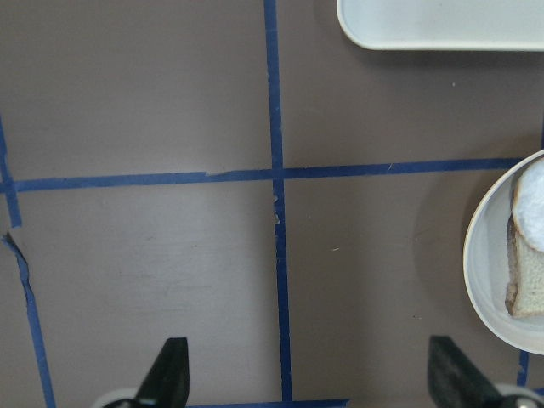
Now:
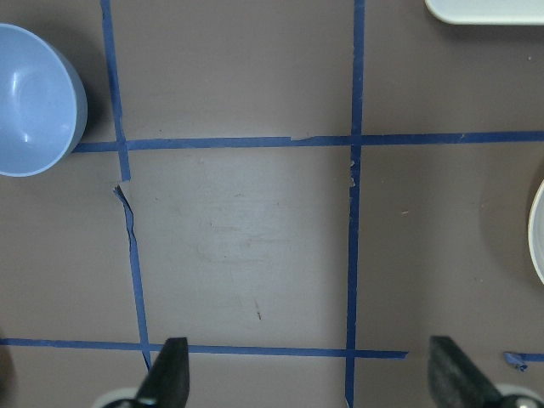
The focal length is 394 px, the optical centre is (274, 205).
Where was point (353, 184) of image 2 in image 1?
[277, 221]
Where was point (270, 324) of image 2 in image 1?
[196, 380]
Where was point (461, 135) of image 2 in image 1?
[389, 166]
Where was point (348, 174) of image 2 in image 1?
[271, 211]
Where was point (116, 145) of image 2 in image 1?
[1, 187]
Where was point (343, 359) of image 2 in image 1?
out of view
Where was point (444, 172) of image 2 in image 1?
[373, 205]
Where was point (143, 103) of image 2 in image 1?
[32, 138]
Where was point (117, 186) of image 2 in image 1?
[7, 234]
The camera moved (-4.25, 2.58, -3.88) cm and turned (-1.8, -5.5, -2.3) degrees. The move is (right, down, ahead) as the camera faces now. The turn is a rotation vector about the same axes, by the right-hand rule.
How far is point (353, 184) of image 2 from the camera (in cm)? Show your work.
In image 1: (277, 221)
Lens distortion: small
With the camera's turn undone = (277, 221) rotated by (1.8, 5.5, 2.3) degrees = (315, 210)
Shift in x = 315 - 353 = -38 px
Pixels from centre = 315 - 274 = 41 px
Depth = (focal length * move right - pixels from centre * move ahead) / shift = (394 * (-4.25) - 41 * (-3.88)) / (-38) = (-1674.5 - (-159.08)) / (-38) = -1515.42 / (-38) = 39.9 cm
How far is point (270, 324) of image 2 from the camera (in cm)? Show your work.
In image 1: (196, 380)
Lens distortion: small
With the camera's turn undone = (196, 380) rotated by (1.8, 5.5, 2.3) degrees = (229, 360)
Shift in x = 229 - 270 = -41 px
Pixels from centre = 229 - 274 = -45 px
Depth = (focal length * move right - pixels from centre * move ahead) / shift = (394 * (-4.25) - (-45) * (-3.88)) / (-41) = (-1674.5 - 174.6) / (-41) = -1849.1 / (-41) = 45.1 cm
